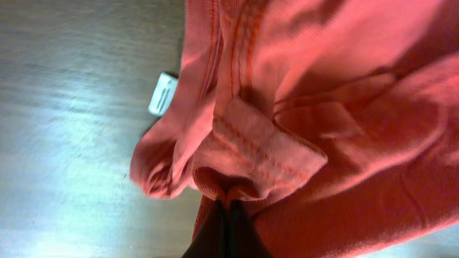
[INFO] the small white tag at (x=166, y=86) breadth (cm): 1.3
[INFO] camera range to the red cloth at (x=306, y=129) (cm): 16.4
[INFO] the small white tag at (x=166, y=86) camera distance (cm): 15.3
